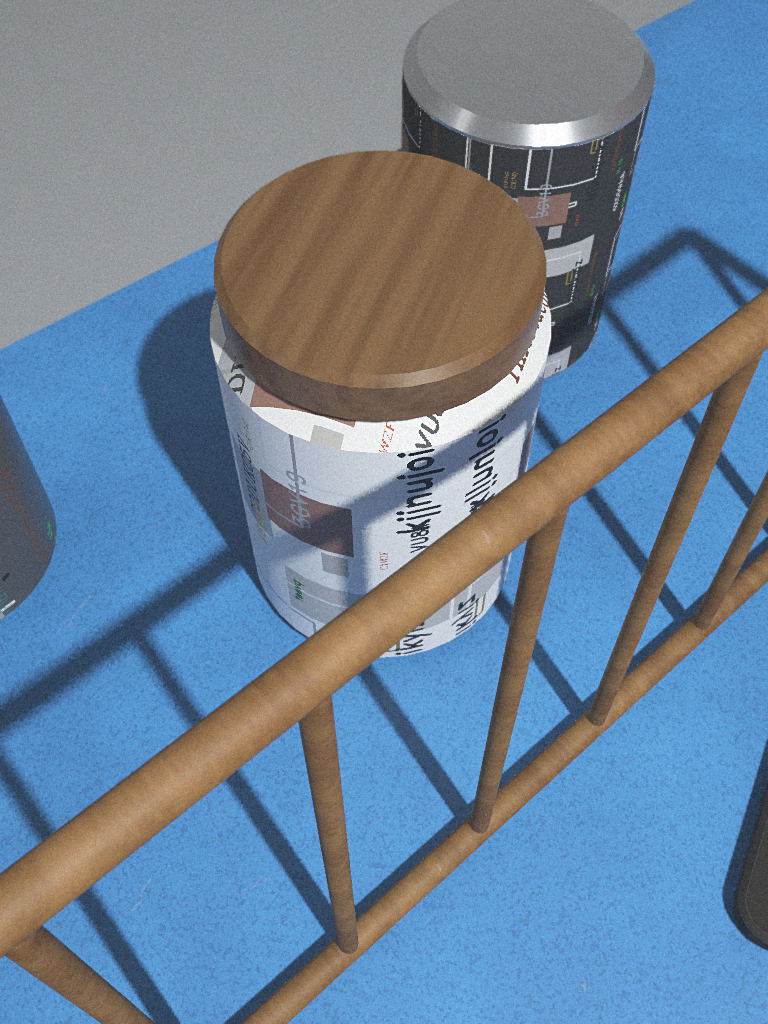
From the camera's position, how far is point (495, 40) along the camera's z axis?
319 millimetres

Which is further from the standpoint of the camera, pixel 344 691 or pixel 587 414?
pixel 587 414

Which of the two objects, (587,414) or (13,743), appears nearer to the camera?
(13,743)

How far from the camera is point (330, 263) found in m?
0.242

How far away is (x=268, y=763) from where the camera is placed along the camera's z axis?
312 millimetres

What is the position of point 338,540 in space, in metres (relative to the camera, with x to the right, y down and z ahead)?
(-0.011, 0.007, 0.271)

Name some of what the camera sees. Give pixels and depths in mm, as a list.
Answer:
- can (539, 131): 298 mm

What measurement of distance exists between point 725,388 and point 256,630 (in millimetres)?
188

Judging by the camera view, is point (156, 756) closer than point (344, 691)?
Yes

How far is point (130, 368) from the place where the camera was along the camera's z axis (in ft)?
1.292

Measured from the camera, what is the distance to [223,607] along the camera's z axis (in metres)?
0.340

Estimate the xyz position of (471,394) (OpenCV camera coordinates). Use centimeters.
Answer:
(1.9, -2.6, 23.5)

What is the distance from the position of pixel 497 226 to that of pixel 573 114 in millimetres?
73

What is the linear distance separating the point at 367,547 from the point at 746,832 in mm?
135

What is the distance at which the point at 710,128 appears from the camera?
468mm

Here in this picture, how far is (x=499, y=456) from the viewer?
0.258 m

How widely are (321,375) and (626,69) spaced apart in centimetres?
15.4

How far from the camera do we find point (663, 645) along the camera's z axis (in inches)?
12.70
